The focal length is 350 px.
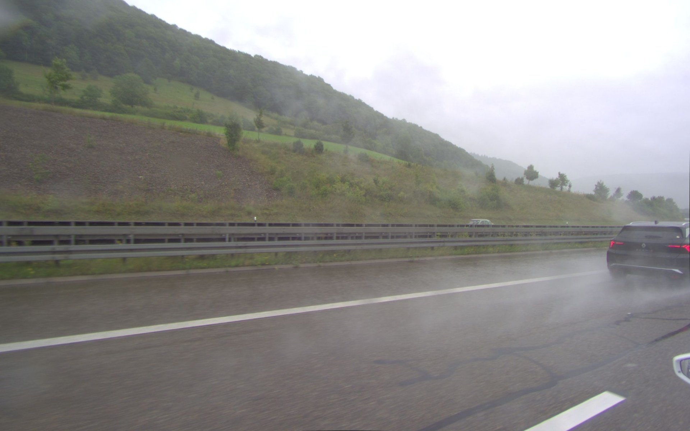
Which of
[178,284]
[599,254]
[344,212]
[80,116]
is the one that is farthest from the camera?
[80,116]

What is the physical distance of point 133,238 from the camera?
1042 centimetres

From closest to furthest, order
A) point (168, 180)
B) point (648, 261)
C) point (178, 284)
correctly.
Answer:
point (648, 261) < point (178, 284) < point (168, 180)

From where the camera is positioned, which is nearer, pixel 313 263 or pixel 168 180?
pixel 313 263

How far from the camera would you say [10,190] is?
82.0 ft

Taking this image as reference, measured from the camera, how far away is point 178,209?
29.8 m

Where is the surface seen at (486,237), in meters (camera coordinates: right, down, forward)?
(6.22, 0.82, 15.83)

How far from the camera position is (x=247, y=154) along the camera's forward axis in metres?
45.7

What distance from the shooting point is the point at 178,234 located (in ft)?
31.5

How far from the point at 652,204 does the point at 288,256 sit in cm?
904

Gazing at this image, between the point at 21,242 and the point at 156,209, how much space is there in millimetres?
23129

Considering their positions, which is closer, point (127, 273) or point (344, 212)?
point (127, 273)

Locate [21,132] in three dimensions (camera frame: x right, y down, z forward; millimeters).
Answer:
(-31722, -7970, 34395)

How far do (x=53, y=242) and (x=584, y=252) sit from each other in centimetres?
1336

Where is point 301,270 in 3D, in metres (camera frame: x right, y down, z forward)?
(-1.46, 1.59, 11.17)

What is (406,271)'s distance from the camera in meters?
13.2

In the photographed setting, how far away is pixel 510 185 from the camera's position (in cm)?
7473

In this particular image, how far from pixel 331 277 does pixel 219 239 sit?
382 centimetres

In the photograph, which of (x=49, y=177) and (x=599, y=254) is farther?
(x=49, y=177)

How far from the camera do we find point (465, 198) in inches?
2169

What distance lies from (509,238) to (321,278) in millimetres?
9991

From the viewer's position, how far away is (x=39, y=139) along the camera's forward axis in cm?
3423

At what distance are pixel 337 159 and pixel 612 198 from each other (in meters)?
47.3
